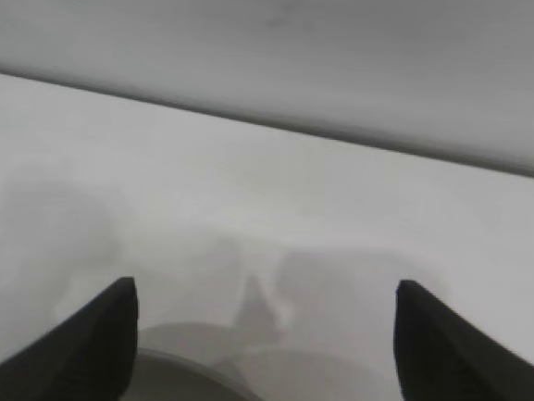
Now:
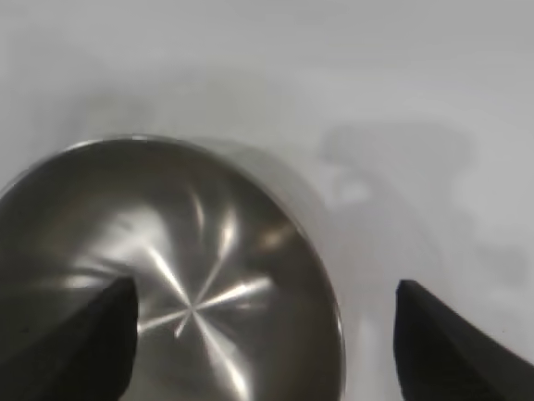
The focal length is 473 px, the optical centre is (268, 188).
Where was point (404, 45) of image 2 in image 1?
[456, 255]
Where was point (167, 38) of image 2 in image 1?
[178, 201]
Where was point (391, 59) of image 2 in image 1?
[439, 269]
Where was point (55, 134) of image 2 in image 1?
[18, 295]
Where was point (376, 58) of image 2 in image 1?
[422, 265]
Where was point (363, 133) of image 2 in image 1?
hidden
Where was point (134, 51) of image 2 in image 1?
[137, 210]
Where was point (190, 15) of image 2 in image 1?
[209, 180]
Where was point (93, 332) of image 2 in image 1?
on the gripper
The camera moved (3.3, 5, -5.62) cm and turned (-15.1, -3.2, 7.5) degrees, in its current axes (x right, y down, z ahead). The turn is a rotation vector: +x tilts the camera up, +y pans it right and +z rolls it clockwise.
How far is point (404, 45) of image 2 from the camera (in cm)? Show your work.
Same point in image 1: (456, 255)
Lens distortion: small
Without the rotation = (456, 255) rotated by (15.1, 3.2, -7.5) degrees = (487, 102)
Disparity in x = 487 - 404 = 83 px
Pixels from centre = 487 - 268 = 219 px
Depth = (focal length · move right - pixels from centre · move ahead) / disparity = (473 · 3.3 - 219 · (-5.62)) / 83 = (1560.9 - (-1230.78)) / 83 = 2791.68 / 83 = 33.6 cm
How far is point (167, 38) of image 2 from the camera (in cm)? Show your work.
Same point in image 1: (178, 201)
Lens distortion: small
Without the rotation = (178, 201) rotated by (15.1, 3.2, -7.5) degrees = (198, 85)
Disparity in y = 85 - 38 = 47 px
Pixels from centre = 85 - 188 = -103 px
Depth = (focal length · move down - pixels from centre · move ahead) / disparity = (473 · 5 - (-103) · (-5.62)) / 47 = (2365 - 578.86) / 47 = 1786.14 / 47 = 38.0 cm
